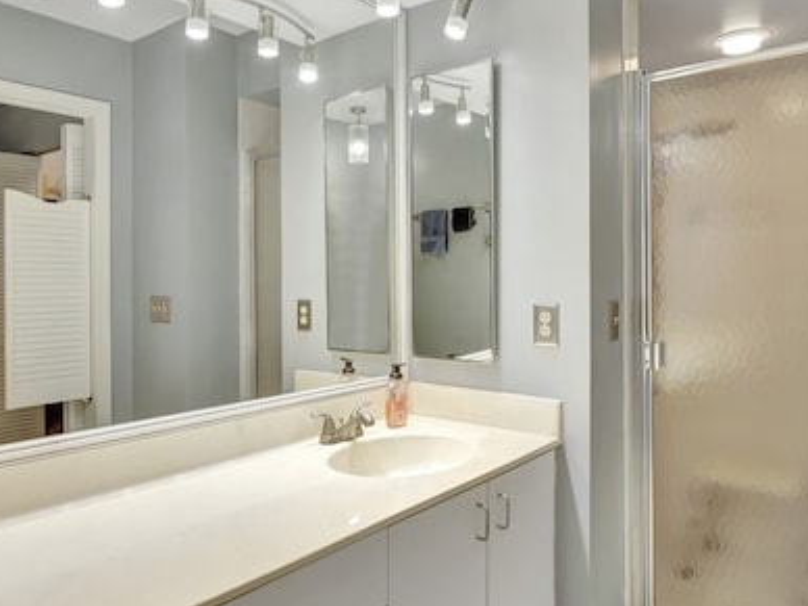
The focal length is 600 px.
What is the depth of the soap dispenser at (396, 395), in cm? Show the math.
Edges: (396, 363), (396, 428)
Physical size ≈ 20.8 cm
Size in pixels = 428 - 363 = 65 px
Depth = focal length * physical size / size in pixels = 600 * 20.8 / 65 = 192.0 cm
